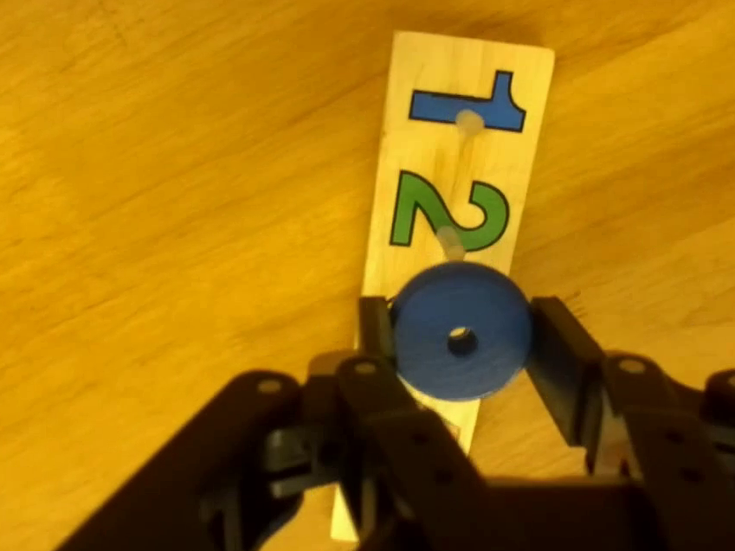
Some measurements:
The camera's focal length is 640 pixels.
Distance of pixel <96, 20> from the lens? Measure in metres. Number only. 0.209
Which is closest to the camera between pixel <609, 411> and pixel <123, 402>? pixel <609, 411>
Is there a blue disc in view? yes
